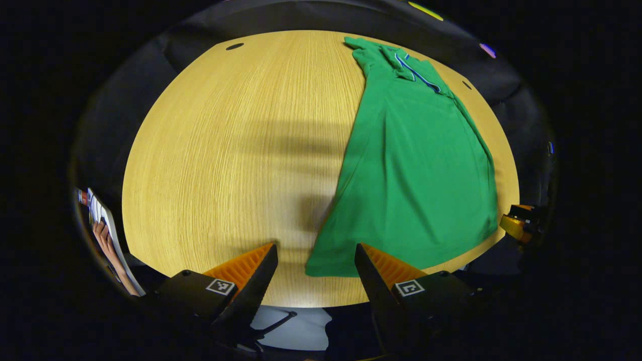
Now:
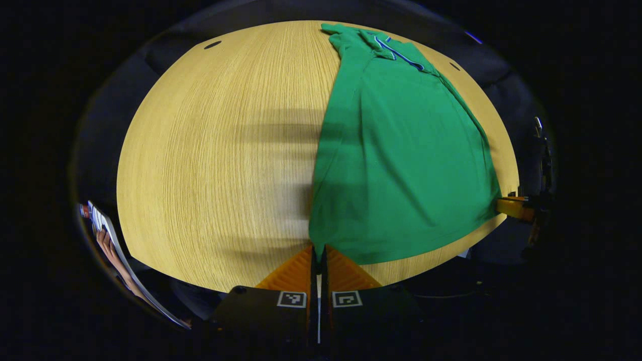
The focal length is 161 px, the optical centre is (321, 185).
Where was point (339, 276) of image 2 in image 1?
on the gripper
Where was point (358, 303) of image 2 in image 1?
on the gripper
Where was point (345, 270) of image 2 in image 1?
on the gripper
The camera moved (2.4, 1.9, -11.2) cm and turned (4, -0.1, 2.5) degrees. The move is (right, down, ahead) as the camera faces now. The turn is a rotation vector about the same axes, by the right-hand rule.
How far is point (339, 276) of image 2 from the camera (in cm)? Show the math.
Match in image 1: it moves with the camera, so can't triangulate
Depth ≈ 9.0 cm
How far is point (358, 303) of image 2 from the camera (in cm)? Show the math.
Match in image 1: it moves with the camera, so can't triangulate
Depth ≈ 5.5 cm
